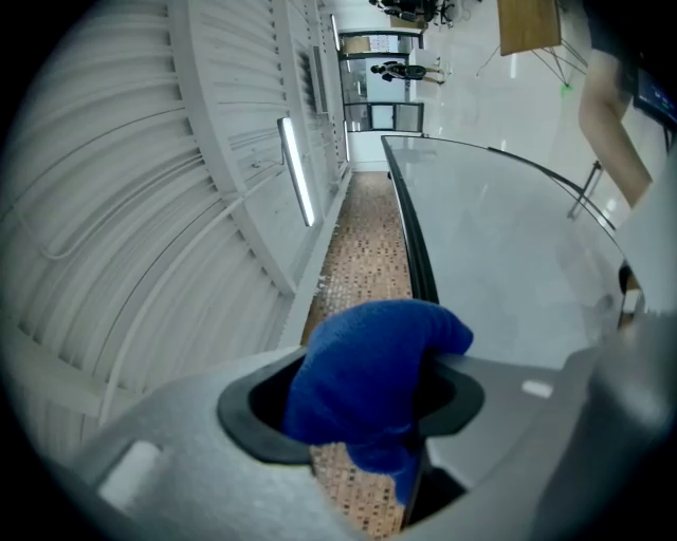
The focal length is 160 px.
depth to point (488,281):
0.4 ft.
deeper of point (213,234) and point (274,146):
Point (274,146).
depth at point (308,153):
6.7 ft.
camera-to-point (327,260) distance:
7.1 ft.
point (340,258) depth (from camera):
7.1 ft.
